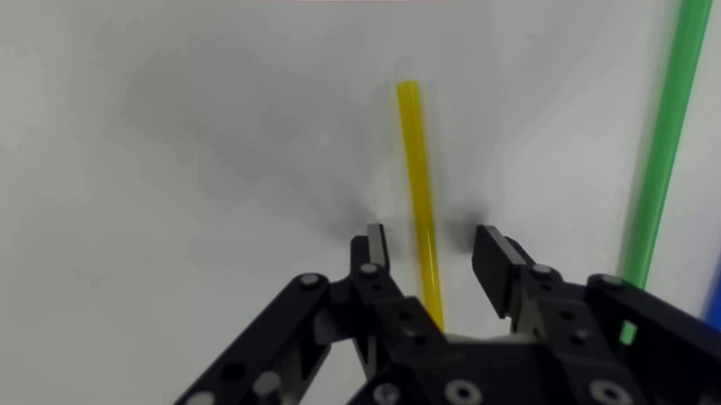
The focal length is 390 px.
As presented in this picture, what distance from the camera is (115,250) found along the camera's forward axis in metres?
0.173

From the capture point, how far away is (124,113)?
14.7 cm

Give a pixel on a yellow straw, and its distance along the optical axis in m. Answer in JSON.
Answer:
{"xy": [417, 164], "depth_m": 0.155}

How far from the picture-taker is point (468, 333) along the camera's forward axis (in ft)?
0.634

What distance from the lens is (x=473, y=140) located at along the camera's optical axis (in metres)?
0.151

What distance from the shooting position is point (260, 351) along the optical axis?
0.091 meters

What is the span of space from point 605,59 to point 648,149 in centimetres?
4.3

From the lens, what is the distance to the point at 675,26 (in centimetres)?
13.4

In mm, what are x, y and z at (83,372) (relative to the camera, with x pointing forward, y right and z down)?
(204, -144, 91)

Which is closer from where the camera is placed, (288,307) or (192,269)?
(288,307)

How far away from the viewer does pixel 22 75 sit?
0.141 metres

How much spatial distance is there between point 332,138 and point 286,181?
26 millimetres

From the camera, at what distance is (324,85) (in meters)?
0.143

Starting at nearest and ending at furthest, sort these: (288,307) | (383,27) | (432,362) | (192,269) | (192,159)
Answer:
(432,362), (288,307), (383,27), (192,159), (192,269)

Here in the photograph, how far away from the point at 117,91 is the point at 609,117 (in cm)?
18.6

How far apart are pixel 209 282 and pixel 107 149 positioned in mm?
71

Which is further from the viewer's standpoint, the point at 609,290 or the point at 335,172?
the point at 335,172

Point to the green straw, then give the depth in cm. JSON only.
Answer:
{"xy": [668, 141], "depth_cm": 15.1}

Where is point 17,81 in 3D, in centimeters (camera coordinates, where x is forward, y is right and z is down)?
(14.2, -12.5, -4.5)
